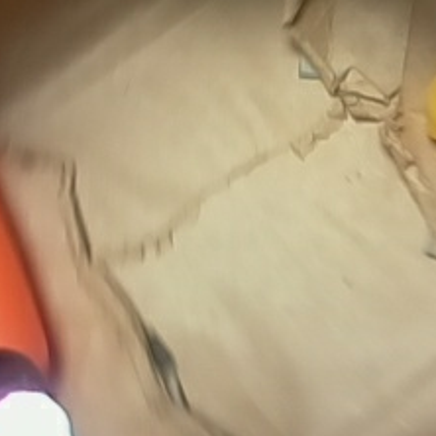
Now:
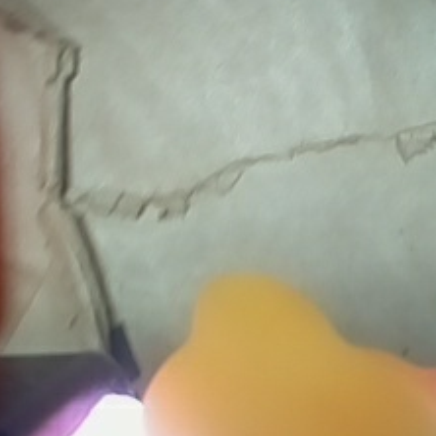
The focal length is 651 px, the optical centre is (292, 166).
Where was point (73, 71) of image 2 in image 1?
[73, 179]
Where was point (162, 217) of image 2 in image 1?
[157, 252]
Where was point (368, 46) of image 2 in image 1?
[253, 96]
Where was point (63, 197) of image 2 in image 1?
[90, 262]
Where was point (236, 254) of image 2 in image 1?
[214, 255]
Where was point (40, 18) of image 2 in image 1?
[43, 154]
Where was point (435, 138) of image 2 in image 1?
[315, 137]
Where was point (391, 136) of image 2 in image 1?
[288, 146]
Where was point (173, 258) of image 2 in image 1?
[174, 272]
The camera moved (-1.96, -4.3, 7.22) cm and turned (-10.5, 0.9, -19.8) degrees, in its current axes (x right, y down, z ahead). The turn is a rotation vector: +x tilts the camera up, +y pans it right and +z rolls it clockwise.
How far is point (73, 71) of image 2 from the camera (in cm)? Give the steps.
Same point in image 1: (73, 179)
Lens distortion: small
With the camera's turn undone = (73, 179) rotated by (10.5, -0.9, 19.8) degrees = (86, -19)
Shift in y = -19 - 71 = -90 px
Pixels from centre = -19 - 166 = -185 px
Depth = (focal length · move down - pixels from centre · move ahead) / shift = (651 · (-4.3) - (-185) · 7.22) / (-90) = (-2799.3 - (-1335.7)) / (-90) = -1463.6 / (-90) = 16.3 cm
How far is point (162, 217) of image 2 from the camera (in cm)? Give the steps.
Same point in image 1: (157, 252)
Lens distortion: small
With the camera's turn undone = (157, 252) rotated by (10.5, -0.9, 19.8) degrees = (146, 82)
Shift in y = 82 - 217 = -135 px
Pixels from centre = 82 - 166 = -84 px
Depth = (focal length · move down - pixels from centre · move ahead) / shift = (651 · (-4.3) - (-84) · 7.22) / (-135) = (-2799.3 - (-606.48)) / (-135) = -2192.82 / (-135) = 16.2 cm
